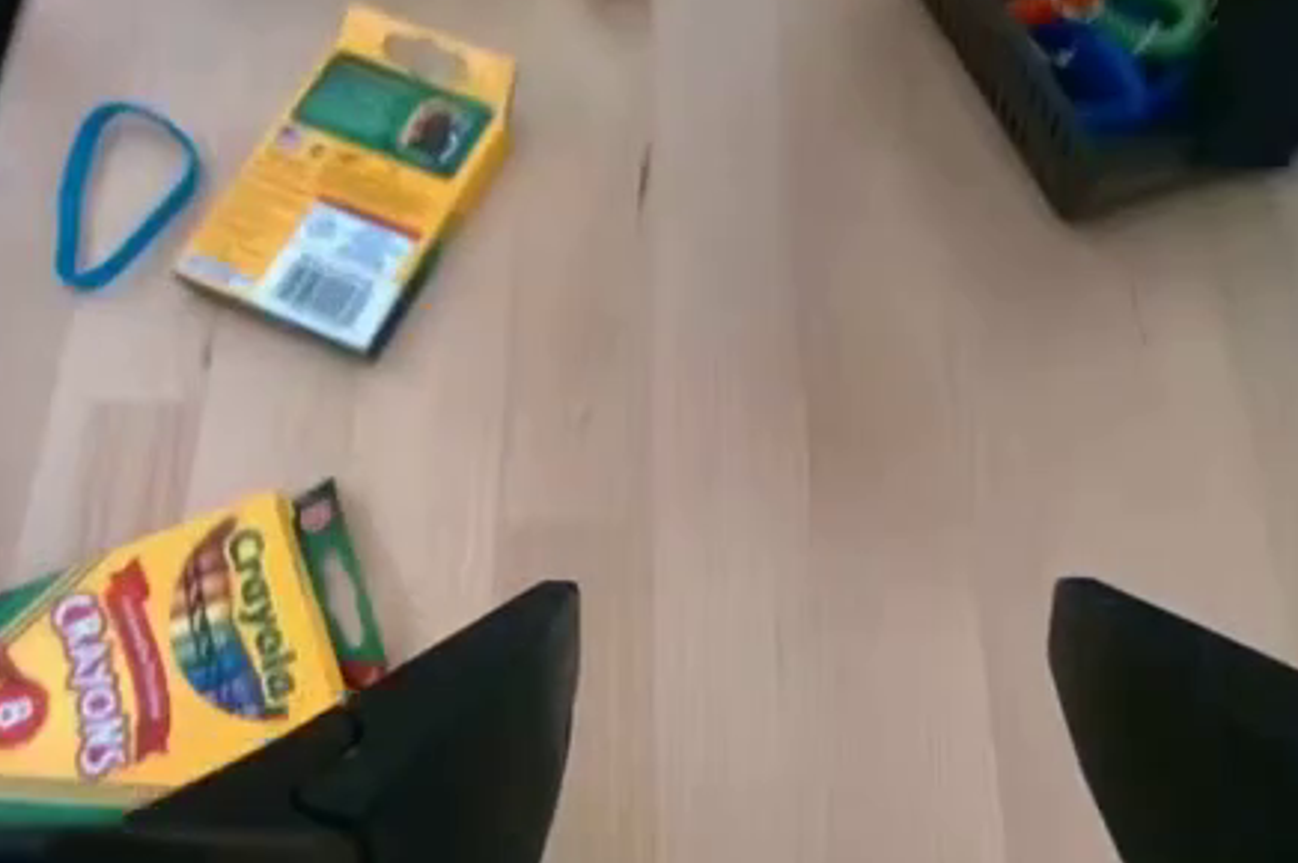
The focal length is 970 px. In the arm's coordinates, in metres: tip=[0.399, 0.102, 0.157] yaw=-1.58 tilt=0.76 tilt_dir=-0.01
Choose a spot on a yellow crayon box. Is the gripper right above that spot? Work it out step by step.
Yellow crayon box: at (135, 668)
Spot straight below the gripper: (772, 765)
Gap right in the image ≈ -0.172 m
Gap up in the image ≈ 0.021 m
Image right, in the arm's axes = (cos(yaw), sin(yaw)) = (cos(-1.58), sin(-1.58)) = (-0.009, -1.000)
Image up, in the arm's axes = (-sin(yaw), cos(yaw)) = (1.000, -0.009)
Move = gap right × image right + gap up × image up = -0.172 × (-0.009, -1.000) + 0.021 × (1.000, -0.009) = (0.023, 0.172) m
Goal = tip + move = (0.399, 0.102) + (0.023, 0.172) = (0.422, 0.274) m
Distance to move = √(0.023² + 0.172²) = 0.174 m
Lined up (within 0.02 m)? 0.174 ≥ 0.02, so no
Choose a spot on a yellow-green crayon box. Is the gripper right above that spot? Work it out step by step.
Yellow-green crayon box: at (314, 245)
Spot straight below the gripper: (772, 765)
Gap right in the image ≈ -0.146 m
Gap up in the image ≈ 0.156 m
Image right, in the arm's axes = (cos(yaw), sin(yaw)) = (cos(-1.58), sin(-1.58)) = (-0.009, -1.000)
Image up, in the arm's axes = (-sin(yaw), cos(yaw)) = (1.000, -0.009)
Move = gap right × image right + gap up × image up = -0.146 × (-0.009, -1.000) + 0.156 × (1.000, -0.009) = (0.157, 0.145) m
Goal = tip + move = (0.399, 0.102) + (0.157, 0.145) = (0.556, 0.247) m
Distance to move = √(0.157² + 0.145²) = 0.214 m
Lined up (within 0.02 m)? 0.214 ≥ 0.02, so no
